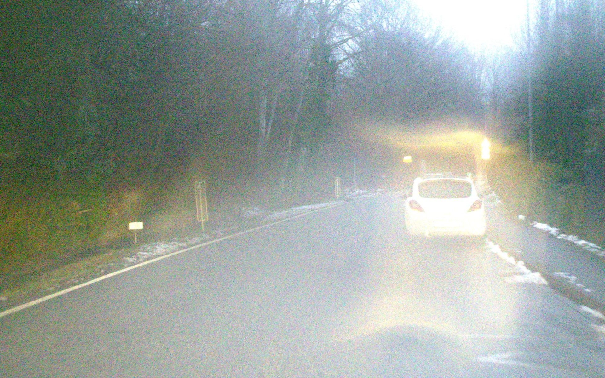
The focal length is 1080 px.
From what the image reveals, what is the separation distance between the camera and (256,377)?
8173 millimetres

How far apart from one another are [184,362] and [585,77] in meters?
26.7

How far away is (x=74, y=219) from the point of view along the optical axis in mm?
25749

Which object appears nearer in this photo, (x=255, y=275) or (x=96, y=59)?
(x=255, y=275)

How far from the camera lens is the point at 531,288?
14.8 metres

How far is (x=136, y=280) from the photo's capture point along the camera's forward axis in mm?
15260

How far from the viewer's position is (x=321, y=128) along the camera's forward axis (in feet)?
196

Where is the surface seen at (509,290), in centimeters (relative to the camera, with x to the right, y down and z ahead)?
(275, 138, 1422)

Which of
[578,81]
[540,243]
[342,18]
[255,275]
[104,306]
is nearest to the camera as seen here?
[104,306]

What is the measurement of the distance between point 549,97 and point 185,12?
1547 centimetres

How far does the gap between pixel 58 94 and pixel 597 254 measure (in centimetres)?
1048

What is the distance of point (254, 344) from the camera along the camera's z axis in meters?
9.58

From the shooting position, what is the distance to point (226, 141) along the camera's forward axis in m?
43.0

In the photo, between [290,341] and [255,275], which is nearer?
[290,341]

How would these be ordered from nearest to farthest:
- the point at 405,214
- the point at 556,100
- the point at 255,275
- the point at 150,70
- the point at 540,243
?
the point at 255,275, the point at 540,243, the point at 405,214, the point at 150,70, the point at 556,100

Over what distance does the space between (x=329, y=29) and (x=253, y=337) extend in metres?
41.2

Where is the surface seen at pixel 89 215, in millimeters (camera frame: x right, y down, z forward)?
(-5071, 732, 25873)

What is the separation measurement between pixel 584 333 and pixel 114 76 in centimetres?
1598

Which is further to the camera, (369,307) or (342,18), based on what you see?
(342,18)

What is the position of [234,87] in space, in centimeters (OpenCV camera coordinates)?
(-211, -310, 3450)

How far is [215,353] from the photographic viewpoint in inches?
362

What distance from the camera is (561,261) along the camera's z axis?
674 inches

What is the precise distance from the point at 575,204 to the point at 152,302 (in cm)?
1262
